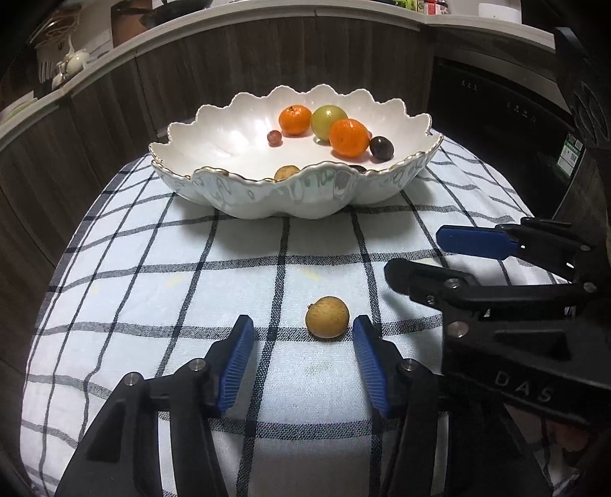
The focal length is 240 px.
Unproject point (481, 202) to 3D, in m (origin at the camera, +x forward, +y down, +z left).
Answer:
(0.192, -0.063, -0.191)

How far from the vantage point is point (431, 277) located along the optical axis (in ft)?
0.309

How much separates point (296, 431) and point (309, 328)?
0.181ft

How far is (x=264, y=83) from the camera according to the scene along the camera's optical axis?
588 millimetres

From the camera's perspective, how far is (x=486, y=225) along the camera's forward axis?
172mm

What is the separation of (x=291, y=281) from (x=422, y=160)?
0.117 metres

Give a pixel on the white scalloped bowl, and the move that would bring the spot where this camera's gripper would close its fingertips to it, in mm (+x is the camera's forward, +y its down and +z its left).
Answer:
(289, 192), offset (-5, -72, 7)

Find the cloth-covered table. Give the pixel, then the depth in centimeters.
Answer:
[152, 275], 15.8 centimeters

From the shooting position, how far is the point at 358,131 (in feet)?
0.702

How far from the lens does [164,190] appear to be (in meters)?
0.234

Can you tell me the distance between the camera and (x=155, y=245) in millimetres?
179

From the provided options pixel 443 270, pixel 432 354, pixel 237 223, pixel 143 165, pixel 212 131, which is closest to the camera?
pixel 443 270

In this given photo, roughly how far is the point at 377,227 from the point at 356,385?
12.1cm

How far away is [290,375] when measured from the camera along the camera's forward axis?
0.112 meters

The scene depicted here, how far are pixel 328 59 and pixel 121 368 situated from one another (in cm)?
85.0

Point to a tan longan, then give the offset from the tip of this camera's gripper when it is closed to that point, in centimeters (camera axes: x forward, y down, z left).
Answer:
(327, 316), offset (-1.6, -0.7, -1.2)

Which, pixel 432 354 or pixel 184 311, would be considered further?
pixel 184 311

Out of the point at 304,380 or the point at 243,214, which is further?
the point at 243,214

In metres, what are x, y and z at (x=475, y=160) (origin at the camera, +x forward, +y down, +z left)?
(0.250, -0.146, -0.252)

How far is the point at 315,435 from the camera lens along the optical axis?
9.0cm
